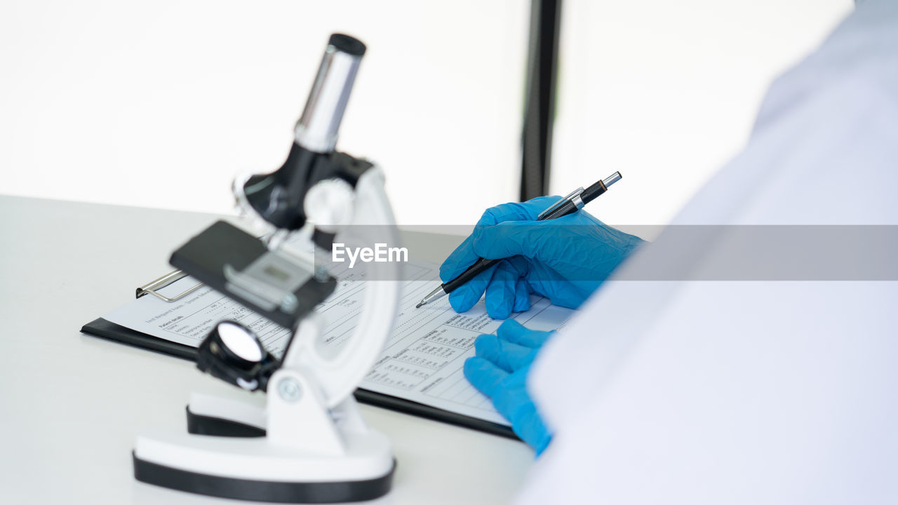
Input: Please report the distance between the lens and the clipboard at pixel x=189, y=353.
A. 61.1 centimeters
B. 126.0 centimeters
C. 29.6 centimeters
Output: A
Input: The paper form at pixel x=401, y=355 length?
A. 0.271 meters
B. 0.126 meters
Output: A
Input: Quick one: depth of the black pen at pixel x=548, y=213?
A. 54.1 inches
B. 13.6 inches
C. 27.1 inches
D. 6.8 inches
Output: C
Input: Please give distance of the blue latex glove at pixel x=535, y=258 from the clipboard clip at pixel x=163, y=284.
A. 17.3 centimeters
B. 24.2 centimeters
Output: B
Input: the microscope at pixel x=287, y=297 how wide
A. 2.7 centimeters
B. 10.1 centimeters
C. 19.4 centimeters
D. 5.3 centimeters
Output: B
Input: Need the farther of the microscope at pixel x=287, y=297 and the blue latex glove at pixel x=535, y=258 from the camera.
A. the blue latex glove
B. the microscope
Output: A
